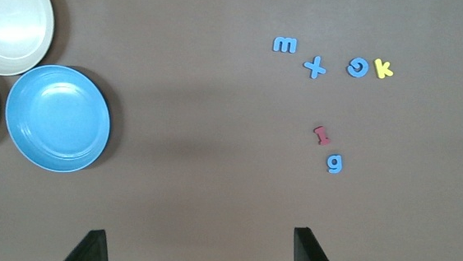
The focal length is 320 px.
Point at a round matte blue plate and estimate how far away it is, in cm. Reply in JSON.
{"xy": [58, 123], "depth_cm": 59.6}
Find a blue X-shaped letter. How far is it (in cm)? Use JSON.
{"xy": [314, 66], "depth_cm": 53.6}
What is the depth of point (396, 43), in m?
0.521
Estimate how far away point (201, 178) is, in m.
0.596
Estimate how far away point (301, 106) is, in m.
0.554
